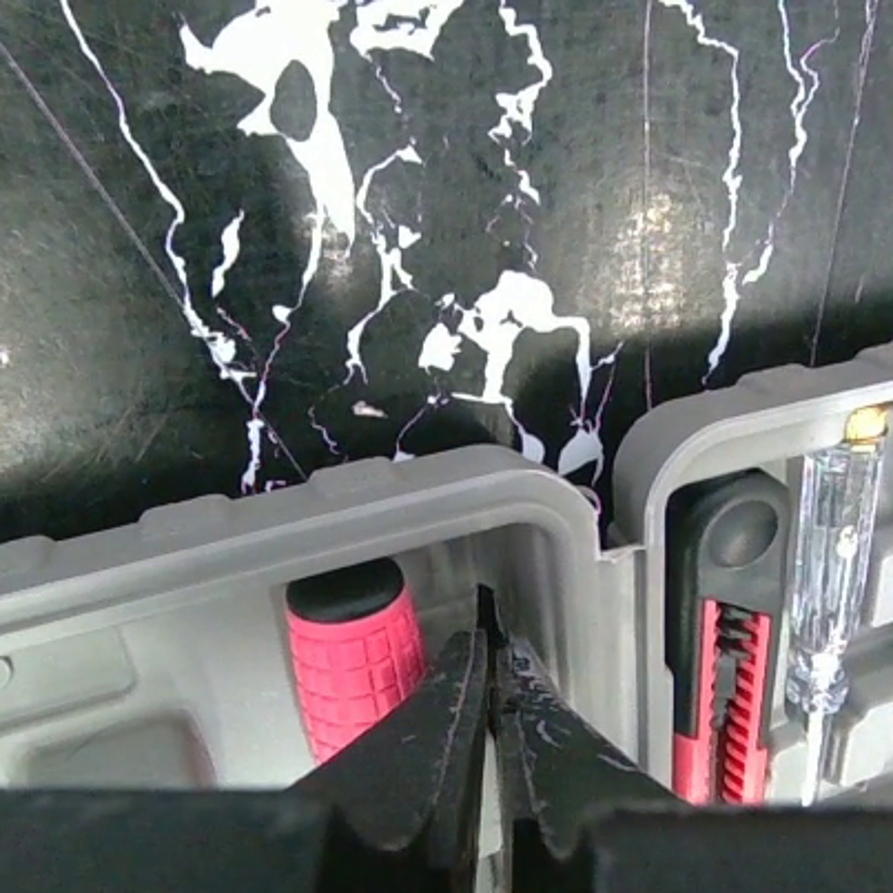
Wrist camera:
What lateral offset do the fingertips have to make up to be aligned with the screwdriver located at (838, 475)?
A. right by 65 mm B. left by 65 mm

A. right by 65 mm

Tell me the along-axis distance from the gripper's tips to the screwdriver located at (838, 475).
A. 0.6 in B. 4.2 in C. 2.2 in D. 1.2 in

D. 1.2 in

